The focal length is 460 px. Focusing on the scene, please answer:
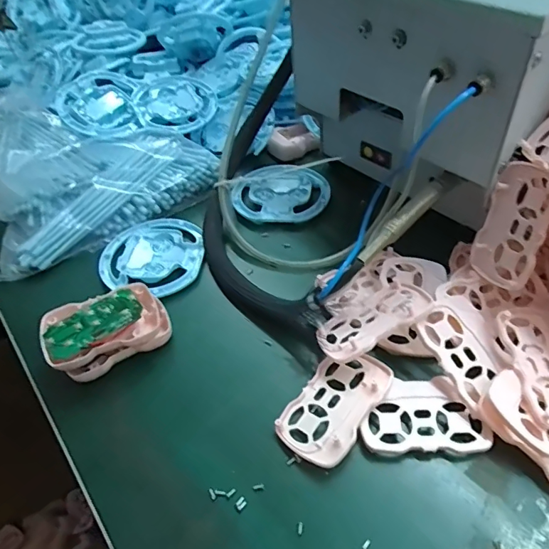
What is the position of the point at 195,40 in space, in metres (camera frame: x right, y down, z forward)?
(-0.110, -0.329, 0.648)

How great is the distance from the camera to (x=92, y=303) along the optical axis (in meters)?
0.380

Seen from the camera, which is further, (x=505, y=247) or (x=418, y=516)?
(x=505, y=247)

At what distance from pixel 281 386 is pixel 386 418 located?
82mm

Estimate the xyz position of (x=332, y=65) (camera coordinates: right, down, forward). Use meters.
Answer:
(0.051, -0.183, 0.404)

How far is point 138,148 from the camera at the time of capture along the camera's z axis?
521 mm

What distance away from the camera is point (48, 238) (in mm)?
470

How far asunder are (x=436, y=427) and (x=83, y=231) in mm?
386

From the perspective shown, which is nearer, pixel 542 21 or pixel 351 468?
pixel 542 21

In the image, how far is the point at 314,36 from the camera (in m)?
0.399

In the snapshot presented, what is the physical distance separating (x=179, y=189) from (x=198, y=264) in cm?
10.9

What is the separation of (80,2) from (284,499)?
867 mm

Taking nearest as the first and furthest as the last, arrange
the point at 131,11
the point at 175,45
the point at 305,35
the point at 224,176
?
the point at 305,35
the point at 224,176
the point at 175,45
the point at 131,11

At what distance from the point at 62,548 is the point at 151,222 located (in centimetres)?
81.5

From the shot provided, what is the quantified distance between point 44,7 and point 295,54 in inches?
26.10

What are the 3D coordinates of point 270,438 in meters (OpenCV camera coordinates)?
(-0.003, 0.117, 0.329)

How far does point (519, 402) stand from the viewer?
302 mm

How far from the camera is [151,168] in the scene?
516mm

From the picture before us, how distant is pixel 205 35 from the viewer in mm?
652

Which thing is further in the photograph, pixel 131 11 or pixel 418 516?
pixel 131 11

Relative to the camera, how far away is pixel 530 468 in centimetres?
30.2

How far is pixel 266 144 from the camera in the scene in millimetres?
561

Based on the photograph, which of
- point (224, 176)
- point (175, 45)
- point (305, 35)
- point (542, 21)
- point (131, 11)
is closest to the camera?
point (542, 21)
